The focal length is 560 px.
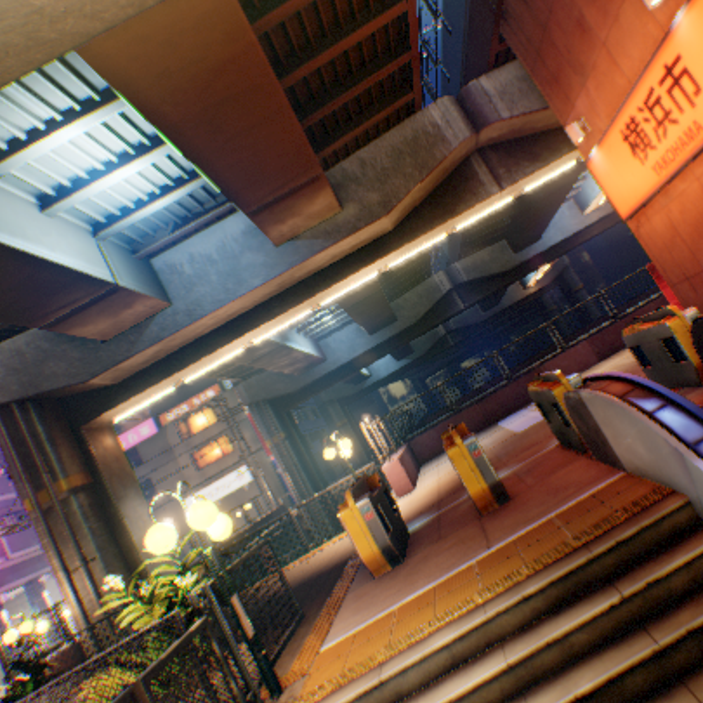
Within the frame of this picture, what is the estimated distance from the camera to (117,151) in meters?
11.7

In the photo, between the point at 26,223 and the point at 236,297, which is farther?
the point at 236,297

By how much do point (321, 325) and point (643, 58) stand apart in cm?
2672

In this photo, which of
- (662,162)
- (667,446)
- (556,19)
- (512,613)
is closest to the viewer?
(667,446)

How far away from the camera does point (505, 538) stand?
6.24m

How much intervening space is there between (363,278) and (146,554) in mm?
10264

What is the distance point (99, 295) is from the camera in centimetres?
1364

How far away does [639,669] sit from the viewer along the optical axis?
3.83 meters

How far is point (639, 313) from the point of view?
62.5 feet

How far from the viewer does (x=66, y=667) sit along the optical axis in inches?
615

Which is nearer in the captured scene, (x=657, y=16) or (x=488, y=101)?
(x=657, y=16)

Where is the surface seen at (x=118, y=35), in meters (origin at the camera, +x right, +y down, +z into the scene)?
(-2.90, -4.03, 7.15)

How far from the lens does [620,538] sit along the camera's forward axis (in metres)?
4.54

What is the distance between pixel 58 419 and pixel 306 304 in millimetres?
7822

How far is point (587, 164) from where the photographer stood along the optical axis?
39.1 ft

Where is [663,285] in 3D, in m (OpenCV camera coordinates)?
(7.44, -1.57, 12.35)

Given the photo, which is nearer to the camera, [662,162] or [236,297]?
[662,162]

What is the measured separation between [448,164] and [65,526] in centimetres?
1454

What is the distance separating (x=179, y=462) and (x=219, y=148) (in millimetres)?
44785

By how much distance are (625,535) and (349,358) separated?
3297cm

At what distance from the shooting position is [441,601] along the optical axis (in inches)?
218

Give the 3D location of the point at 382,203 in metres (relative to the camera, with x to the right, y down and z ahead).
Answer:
(0.94, -4.17, 15.32)

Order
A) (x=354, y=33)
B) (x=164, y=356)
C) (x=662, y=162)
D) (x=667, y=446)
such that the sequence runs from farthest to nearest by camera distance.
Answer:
(x=164, y=356) > (x=354, y=33) > (x=662, y=162) > (x=667, y=446)
